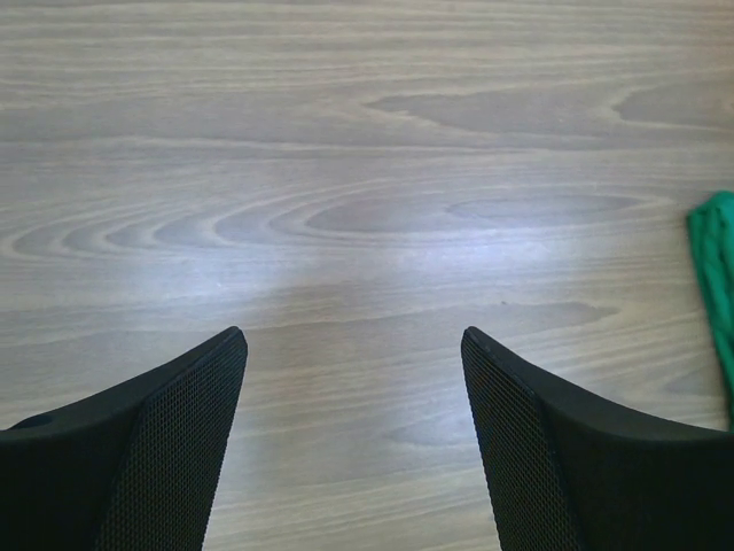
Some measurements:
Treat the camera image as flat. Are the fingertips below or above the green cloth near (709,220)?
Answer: Below.
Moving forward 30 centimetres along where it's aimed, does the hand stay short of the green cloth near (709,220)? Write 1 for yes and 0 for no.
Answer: 0
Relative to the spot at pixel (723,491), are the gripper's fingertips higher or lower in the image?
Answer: Higher.
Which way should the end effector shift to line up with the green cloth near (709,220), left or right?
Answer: Right.
